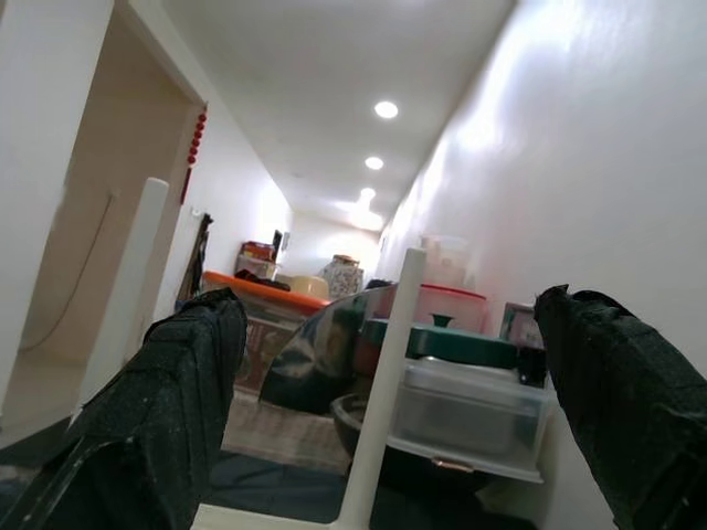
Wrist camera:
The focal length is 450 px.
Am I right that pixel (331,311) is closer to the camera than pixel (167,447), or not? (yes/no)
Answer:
no
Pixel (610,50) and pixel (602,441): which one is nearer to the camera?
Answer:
It's pixel (602,441).
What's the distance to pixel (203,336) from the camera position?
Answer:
Depth: 0.080 meters.
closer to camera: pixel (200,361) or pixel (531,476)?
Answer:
That's pixel (200,361).
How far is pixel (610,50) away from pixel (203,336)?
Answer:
Approximately 1.151 meters.
